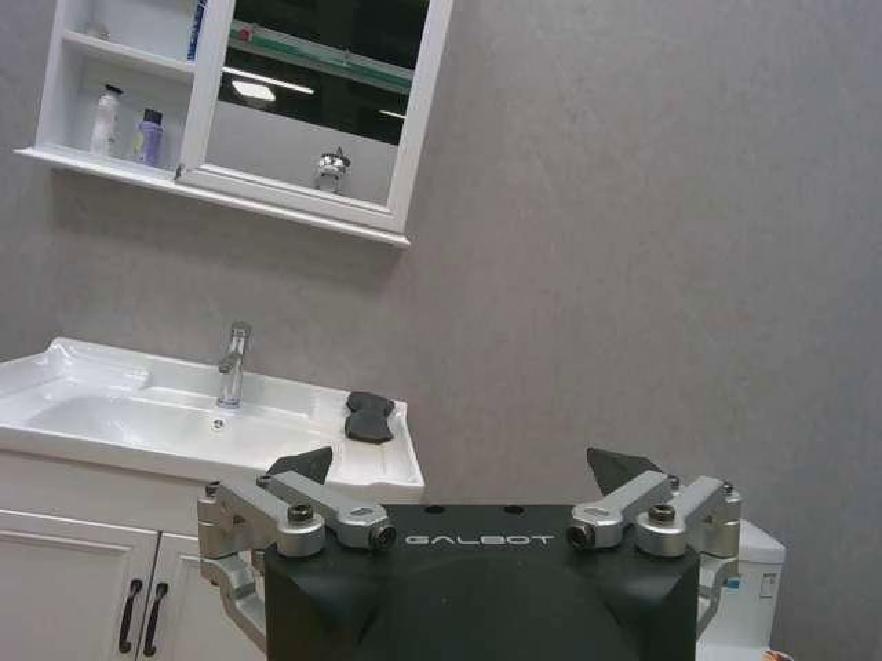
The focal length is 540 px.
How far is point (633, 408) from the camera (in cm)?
137.0
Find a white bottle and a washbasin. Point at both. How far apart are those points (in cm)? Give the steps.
White bottle: at (102, 143), depth ~ 108.3 cm
Washbasin: at (90, 402), depth ~ 103.5 cm
Gap in the image plane ~ 52.3 cm
Depth gap = 108.3 - 103.5 = 4.8 cm
Distance = sqrt(gap in the image plane**2 + depth gap**2) = sqrt(52.3**2 + 4.8**2) = 52.5 cm
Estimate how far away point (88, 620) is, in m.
0.81
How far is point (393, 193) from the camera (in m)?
1.12
